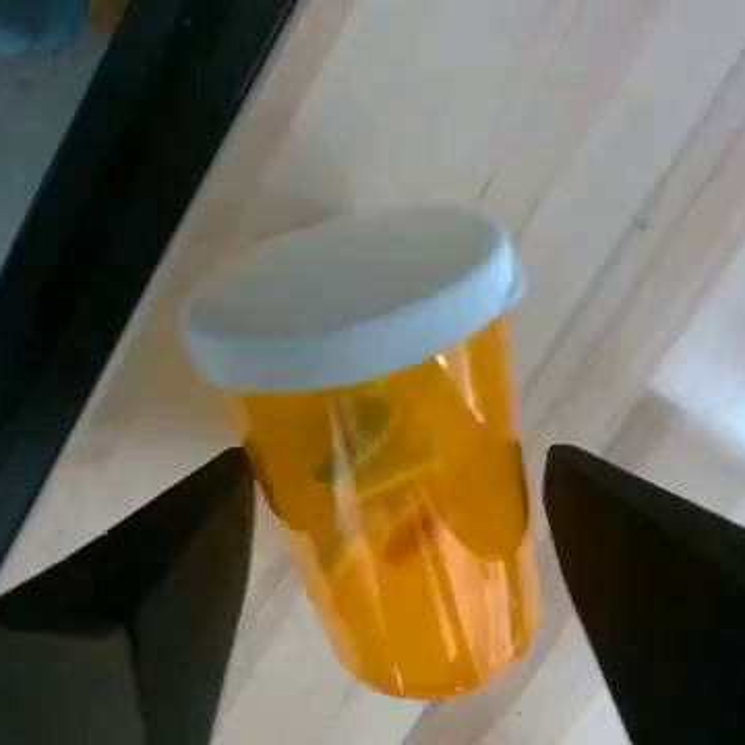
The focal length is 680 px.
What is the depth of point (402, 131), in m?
0.109
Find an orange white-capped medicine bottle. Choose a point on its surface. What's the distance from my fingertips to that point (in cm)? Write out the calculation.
Where the fingertips would meet: pixel (415, 482), depth ~ 10.9 cm
Orange white-capped medicine bottle: pixel (344, 330), depth ~ 8.0 cm
Ahead = object depth - fingertip depth = 8.0 - 10.9 = -2.9 cm
Right of the fingertips ~ -1.1 cm
Down from the fingertips ~ -2.3 cm
Straight-line distance = sqrt(ahead**2 + right**2 + down**2) = sqrt((-2.9)**2 + (-1.1)**2 + (-2.3)**2) = 3.9 cm
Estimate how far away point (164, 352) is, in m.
0.111
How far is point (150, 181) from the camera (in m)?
0.102
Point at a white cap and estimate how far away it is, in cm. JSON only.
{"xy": [367, 290], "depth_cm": 8.6}
